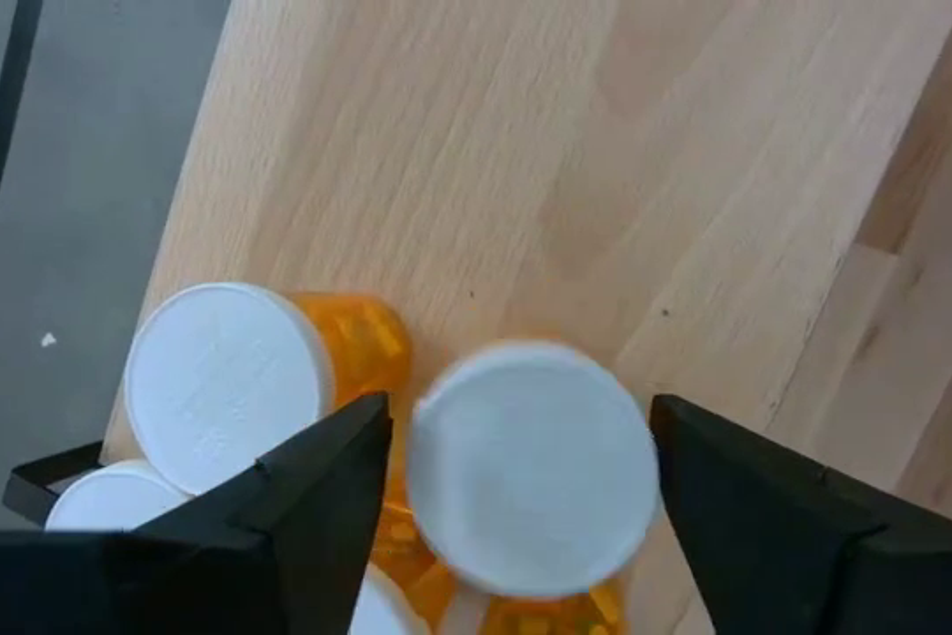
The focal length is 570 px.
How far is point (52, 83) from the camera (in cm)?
133.9
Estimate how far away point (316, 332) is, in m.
0.114
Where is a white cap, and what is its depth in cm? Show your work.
Position in the image: (528, 468)
Edges: (520, 343), (544, 598)
Apparent span = sqrt((544 - 520)^2 + (598 - 343)^2) = 256 px
Physical span: about 4.1 cm
Distance from the camera = focal length * physical span / apparent span = 570 * 4.1 / 256 = 9.1 cm
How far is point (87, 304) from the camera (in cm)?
137.2
